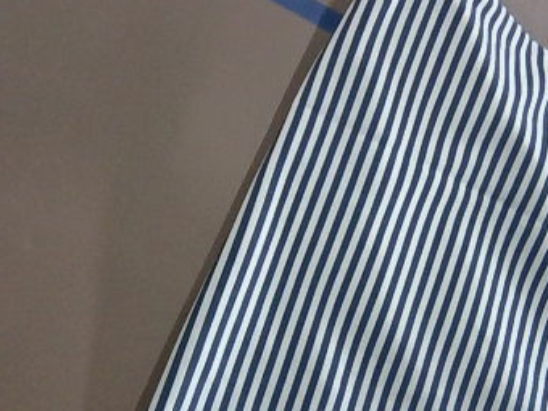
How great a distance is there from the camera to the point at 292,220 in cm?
30.2

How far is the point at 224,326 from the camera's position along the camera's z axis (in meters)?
0.296

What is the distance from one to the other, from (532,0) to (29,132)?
0.225 metres

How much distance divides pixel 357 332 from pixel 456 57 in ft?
0.401

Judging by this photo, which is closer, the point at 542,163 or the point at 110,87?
the point at 110,87

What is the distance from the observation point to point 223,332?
0.295m

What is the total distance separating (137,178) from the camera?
296 millimetres

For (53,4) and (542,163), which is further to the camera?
(542,163)

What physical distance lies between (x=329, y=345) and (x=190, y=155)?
0.093m

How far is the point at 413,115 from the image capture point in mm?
311

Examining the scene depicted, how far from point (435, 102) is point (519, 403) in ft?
0.427

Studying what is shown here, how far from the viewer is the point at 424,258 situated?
0.309m

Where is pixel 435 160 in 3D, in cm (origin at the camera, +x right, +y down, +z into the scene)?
(6.8, -1.9, 31.3)

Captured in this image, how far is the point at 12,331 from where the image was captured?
0.284 m

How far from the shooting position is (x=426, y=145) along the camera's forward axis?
1.025 feet

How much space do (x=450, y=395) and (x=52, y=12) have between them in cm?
22.1

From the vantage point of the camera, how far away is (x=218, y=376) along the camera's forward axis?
29.4 cm

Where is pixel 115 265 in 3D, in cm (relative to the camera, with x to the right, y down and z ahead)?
(-6.0, 2.3, 29.2)

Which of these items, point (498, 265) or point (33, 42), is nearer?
point (33, 42)

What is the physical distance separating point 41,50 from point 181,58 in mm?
53

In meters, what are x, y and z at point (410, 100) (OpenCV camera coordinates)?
(0.057, -0.044, 0.311)
